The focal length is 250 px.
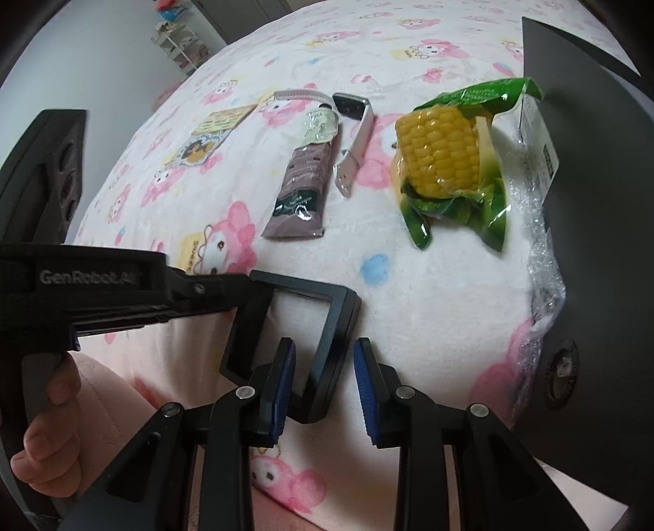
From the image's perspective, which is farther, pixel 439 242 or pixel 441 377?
pixel 439 242

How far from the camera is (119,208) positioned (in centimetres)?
32.2

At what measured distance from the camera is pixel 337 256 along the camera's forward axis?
146 millimetres

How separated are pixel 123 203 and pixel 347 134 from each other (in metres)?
0.391

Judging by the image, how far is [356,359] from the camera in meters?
0.107

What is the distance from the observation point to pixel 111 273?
3.12 inches

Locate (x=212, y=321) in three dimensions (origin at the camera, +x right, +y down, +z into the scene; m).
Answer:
(-0.079, 0.030, 0.166)

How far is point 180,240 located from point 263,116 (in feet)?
0.553

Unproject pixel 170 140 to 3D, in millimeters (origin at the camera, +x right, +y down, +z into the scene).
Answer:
(-270, -245, 335)

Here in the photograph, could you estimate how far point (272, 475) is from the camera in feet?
0.389

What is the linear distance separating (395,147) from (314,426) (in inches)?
7.26

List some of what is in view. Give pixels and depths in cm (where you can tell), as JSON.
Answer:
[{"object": "packed corn cob", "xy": [442, 159], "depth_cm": 10.5}, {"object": "dark grey container", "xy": [601, 245]}, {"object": "pale band", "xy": [363, 129]}, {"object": "shelf", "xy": [180, 45]}, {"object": "brown cream tube", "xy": [305, 176], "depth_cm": 16.8}, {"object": "white label", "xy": [540, 139]}]

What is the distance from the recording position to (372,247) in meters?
0.139

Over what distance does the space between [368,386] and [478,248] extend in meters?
0.089

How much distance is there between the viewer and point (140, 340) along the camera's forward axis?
18.8cm

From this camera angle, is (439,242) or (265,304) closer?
(439,242)

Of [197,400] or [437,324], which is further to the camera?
[197,400]

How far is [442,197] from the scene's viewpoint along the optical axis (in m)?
0.116
